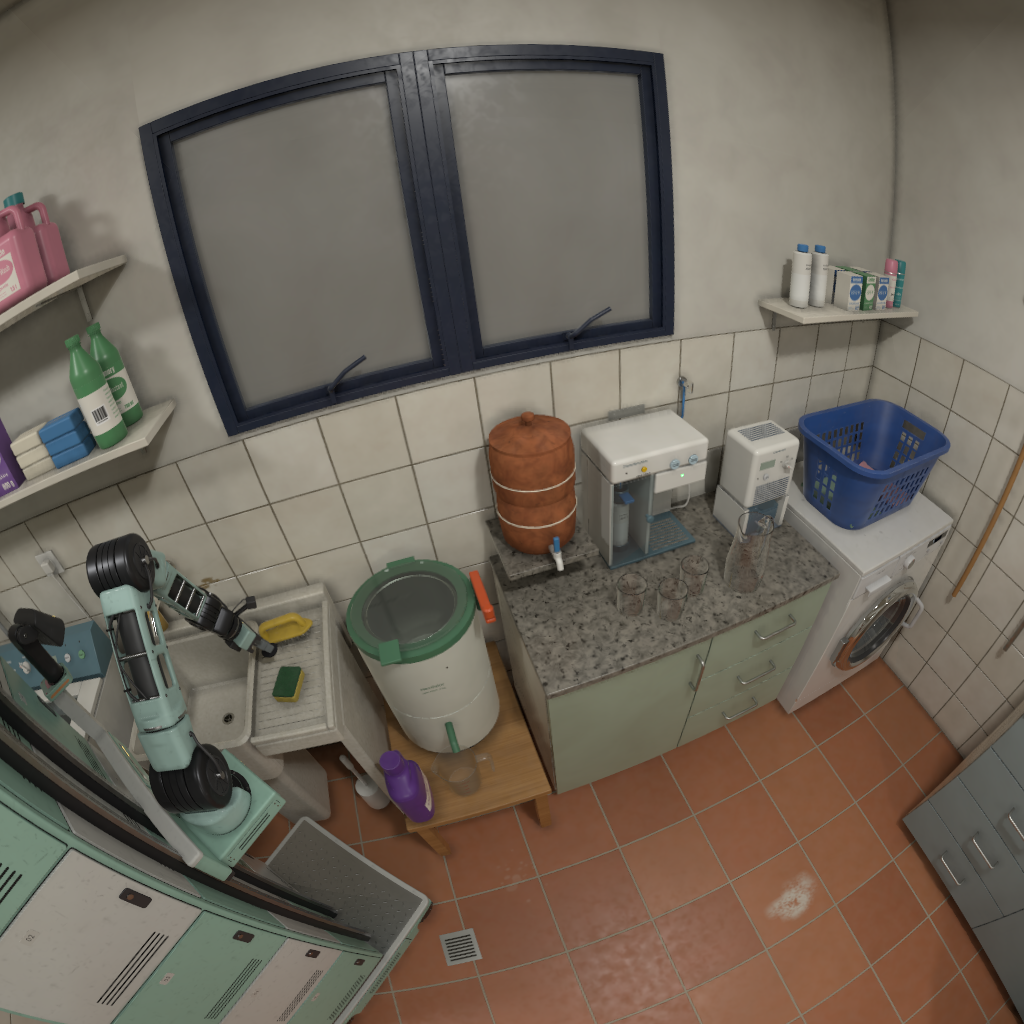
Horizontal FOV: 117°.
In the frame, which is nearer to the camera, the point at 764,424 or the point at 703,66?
the point at 703,66

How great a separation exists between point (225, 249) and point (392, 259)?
0.384 m

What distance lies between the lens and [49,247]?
1.999 ft

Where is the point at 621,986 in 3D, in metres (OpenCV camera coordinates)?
(0.346, 1.498, 1.055)

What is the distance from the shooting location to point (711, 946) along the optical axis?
3.640 ft

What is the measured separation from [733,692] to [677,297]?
50.47 inches

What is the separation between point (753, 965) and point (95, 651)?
90.39 inches

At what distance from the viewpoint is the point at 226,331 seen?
0.972 m

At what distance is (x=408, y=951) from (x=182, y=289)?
6.648 feet

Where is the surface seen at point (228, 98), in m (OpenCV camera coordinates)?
(-0.575, -0.839, 0.656)

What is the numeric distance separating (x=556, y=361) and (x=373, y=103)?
0.777 m

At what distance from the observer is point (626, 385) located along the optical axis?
1.346 m

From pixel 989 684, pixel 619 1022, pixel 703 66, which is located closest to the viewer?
pixel 703 66

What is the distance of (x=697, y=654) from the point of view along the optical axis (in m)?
1.280

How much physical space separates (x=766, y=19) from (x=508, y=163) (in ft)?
3.051

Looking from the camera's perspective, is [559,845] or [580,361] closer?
[580,361]

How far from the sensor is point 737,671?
4.742 feet

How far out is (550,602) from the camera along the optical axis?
1.371 metres

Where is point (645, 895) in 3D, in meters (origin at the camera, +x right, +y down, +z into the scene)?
(0.450, 1.291, 1.306)

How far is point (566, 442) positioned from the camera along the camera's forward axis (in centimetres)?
115.4

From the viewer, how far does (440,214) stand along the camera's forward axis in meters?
0.951

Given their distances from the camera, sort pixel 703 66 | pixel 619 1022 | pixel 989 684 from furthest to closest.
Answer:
pixel 989 684, pixel 619 1022, pixel 703 66
